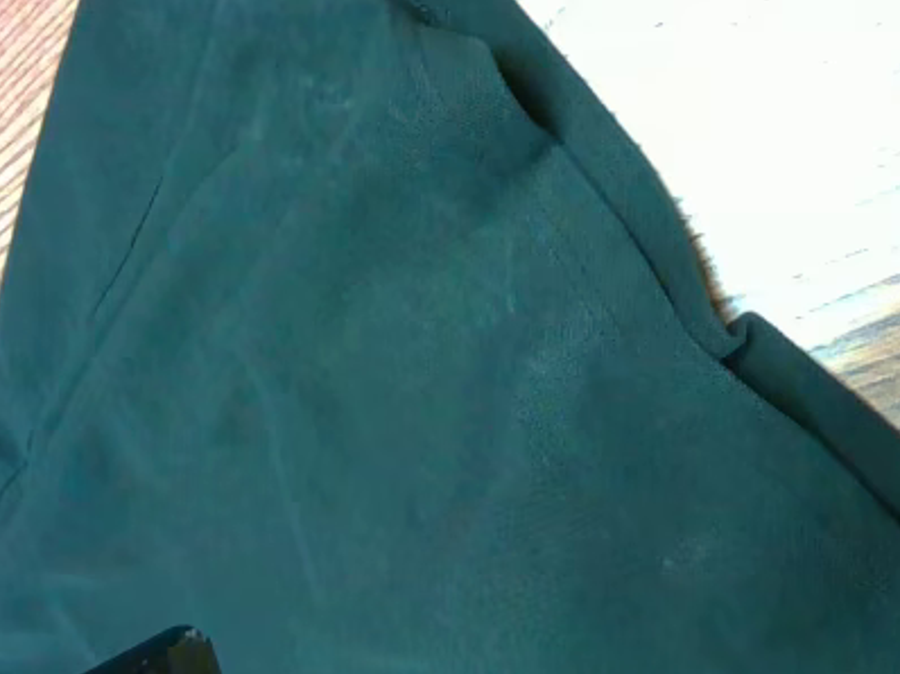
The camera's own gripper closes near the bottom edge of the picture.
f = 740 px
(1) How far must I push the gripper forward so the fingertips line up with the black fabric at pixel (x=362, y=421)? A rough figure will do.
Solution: 0.13 m
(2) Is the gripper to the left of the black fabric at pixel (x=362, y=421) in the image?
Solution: No
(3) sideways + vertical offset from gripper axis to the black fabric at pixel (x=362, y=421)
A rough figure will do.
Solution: 0.06 m to the left, 0.03 m down
